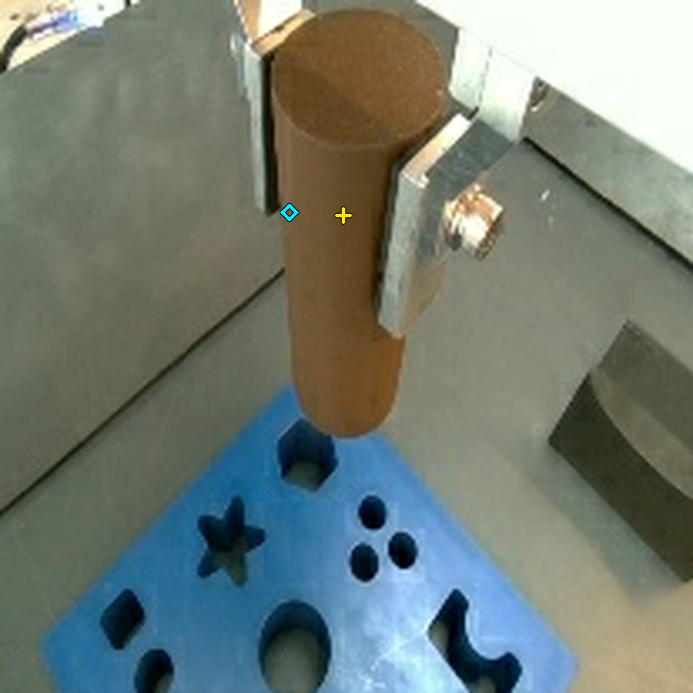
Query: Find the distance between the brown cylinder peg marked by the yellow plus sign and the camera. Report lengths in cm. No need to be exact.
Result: 12 centimeters
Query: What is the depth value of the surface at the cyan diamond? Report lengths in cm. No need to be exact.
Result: 13 centimeters
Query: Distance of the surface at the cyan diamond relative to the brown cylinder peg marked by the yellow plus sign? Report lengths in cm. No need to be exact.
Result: 2 centimeters
